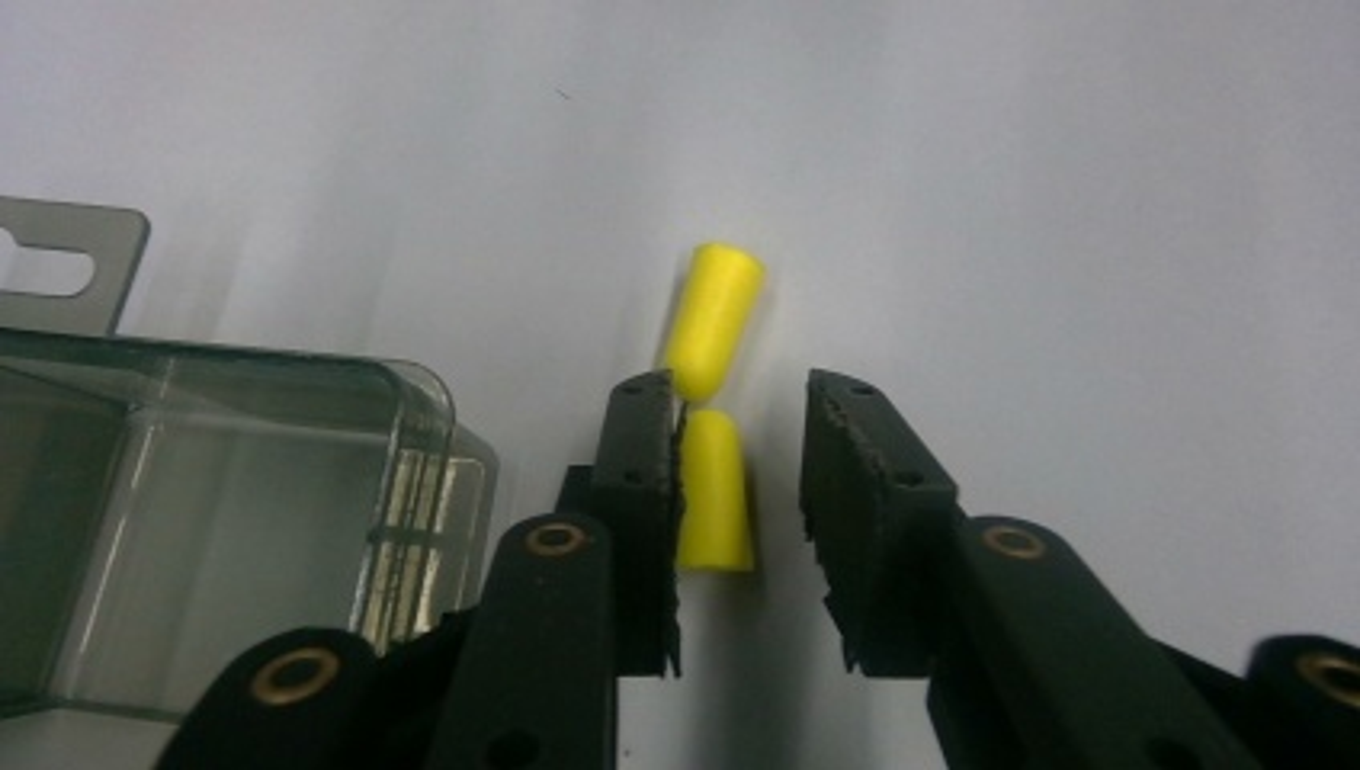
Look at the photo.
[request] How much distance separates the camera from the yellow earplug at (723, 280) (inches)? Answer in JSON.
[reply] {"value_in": 4.4}
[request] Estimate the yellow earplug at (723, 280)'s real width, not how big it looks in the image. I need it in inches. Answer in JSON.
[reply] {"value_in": 0.4}
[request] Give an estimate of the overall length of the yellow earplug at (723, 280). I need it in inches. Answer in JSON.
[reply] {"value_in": 1.0}
